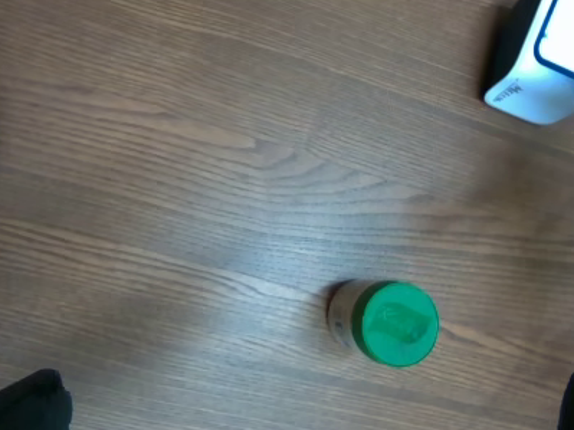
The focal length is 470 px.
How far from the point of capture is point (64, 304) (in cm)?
38.1

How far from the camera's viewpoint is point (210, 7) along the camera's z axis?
0.439 m

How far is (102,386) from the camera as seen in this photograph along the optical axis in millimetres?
379

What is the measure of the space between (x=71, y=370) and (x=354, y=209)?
282mm

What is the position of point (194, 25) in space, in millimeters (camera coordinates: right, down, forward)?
(-84, -173, 433)

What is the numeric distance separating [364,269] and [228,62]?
0.757ft

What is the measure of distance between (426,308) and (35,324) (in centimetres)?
31.1

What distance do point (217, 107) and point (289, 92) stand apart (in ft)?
0.228

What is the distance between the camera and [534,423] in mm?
88

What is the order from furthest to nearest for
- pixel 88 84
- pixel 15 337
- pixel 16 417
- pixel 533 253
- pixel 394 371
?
1. pixel 533 253
2. pixel 394 371
3. pixel 88 84
4. pixel 15 337
5. pixel 16 417

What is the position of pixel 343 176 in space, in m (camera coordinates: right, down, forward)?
(0.054, -0.037, 0.448)

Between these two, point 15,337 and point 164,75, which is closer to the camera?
point 15,337

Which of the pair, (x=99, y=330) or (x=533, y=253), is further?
(x=533, y=253)

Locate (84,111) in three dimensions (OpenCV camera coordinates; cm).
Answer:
(-17.2, -8.8, 40.3)

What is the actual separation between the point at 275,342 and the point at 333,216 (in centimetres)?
12.8

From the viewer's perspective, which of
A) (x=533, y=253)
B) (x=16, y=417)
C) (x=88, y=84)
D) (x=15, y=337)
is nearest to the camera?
(x=16, y=417)

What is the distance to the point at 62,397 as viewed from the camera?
9.5 centimetres

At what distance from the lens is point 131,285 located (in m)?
0.394

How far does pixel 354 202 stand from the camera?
447 mm

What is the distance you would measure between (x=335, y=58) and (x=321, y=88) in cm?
3.5

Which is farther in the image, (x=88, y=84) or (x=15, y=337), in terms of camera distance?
(x=88, y=84)

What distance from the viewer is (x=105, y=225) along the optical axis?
0.395 m

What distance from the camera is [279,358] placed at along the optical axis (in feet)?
1.357
